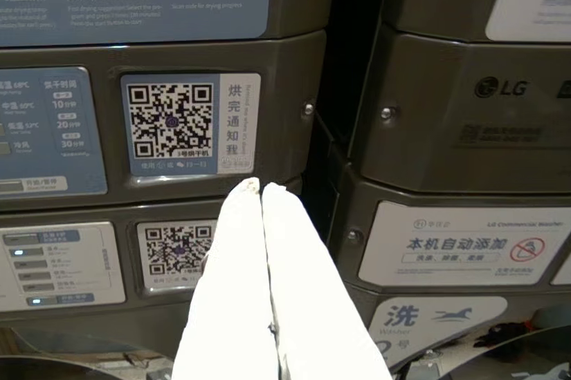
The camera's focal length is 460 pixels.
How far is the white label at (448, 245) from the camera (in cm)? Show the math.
Actual size ~ 19.2 cm
Edges: (368, 243), (558, 248)
Apparent size = sqrt((558 - 368)**2 + (248 - 243)**2) = 190 px
Distance from the camera = focal length * actual size / apparent size = 460 * 19.2 / 190 = 46.5 cm
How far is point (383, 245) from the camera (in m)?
0.45
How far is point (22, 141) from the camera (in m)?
0.33
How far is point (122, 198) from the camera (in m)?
0.38
